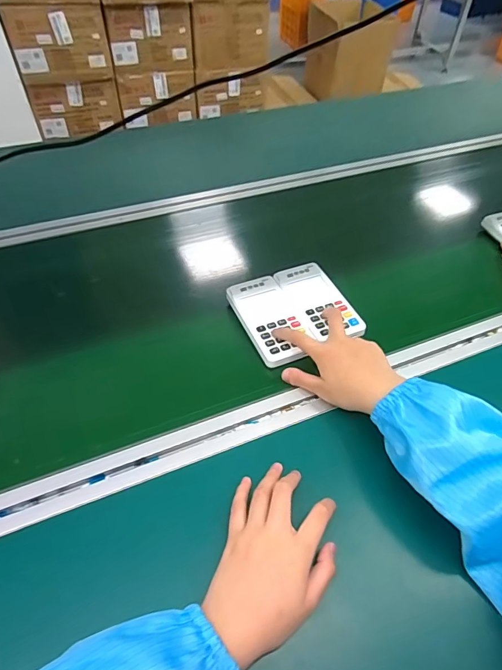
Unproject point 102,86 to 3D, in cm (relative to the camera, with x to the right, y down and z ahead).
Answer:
(-49.5, -81.7, 154.3)

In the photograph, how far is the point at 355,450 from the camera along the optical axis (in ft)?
1.315

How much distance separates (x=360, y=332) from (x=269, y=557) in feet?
0.988

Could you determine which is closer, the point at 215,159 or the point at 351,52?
the point at 215,159

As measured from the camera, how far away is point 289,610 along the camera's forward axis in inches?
11.21

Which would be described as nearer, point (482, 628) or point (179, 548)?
point (482, 628)

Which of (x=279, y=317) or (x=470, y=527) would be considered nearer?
(x=470, y=527)

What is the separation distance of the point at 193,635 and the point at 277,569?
0.075 metres

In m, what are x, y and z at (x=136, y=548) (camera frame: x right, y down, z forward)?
(-0.170, 0.325, 0.590)

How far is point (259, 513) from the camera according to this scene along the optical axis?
0.335 meters

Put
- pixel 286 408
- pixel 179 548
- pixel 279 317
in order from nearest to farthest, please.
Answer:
pixel 286 408, pixel 279 317, pixel 179 548

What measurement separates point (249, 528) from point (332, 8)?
2201mm

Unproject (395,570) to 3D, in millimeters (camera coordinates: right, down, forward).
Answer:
(130, 212, 339)

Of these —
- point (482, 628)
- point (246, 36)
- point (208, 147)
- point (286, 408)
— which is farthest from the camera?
point (246, 36)

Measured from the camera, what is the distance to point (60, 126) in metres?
1.568

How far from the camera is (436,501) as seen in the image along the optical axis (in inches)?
12.75

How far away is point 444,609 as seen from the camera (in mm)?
316

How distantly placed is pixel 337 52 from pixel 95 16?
2.915 ft

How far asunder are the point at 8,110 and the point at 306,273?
140.1cm

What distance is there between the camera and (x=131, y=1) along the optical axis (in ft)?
4.655

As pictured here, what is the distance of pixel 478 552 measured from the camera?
1.022 ft

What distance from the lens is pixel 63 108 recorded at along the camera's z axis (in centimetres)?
154.1

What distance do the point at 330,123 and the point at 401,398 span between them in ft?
3.967
